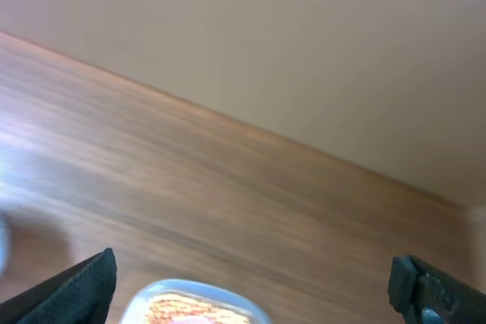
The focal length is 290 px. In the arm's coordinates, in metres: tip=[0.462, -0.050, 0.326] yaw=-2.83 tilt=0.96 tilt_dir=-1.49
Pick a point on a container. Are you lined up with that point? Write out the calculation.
Container: pixel (159, 298)
Going straight down, the gripper lands at: (182, 302)
Error right in the picture ~ -0.026 m
Error up in the picture ~ 0.004 m
Picture right, in the arm's axes = (cos(yaw), sin(yaw)) = (cos(-2.83), sin(-2.83)) = (-0.952, -0.307)
Picture up, in the arm's axes = (-sin(yaw), cos(yaw)) = (0.307, -0.952)
Move = error right * picture right + error up * picture up = -0.026 * (-0.952, -0.307) + 0.004 * (0.307, -0.952) = (0.026, 0.004) m
Goal = tip + move = (0.462, -0.050) + (0.026, 0.004) = (0.488, -0.046) m
Length of the move = sqrt(0.026**2 + 0.004**2) = 0.026 m
Lined up (within 0.02 m)? 0.026 >= 0.02, so no
